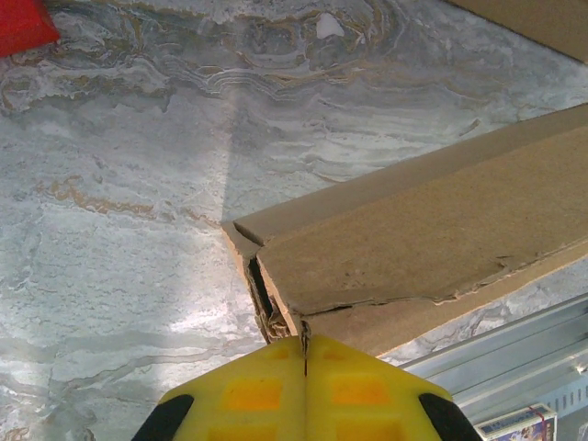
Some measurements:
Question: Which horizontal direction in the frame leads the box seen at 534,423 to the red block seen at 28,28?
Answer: left

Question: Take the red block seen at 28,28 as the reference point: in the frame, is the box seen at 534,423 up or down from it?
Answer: down

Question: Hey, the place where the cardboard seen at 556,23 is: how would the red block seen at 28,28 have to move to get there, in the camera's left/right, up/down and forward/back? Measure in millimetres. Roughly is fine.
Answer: right: 378, up: 70, forward: 121

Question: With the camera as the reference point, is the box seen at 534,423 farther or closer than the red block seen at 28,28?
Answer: farther

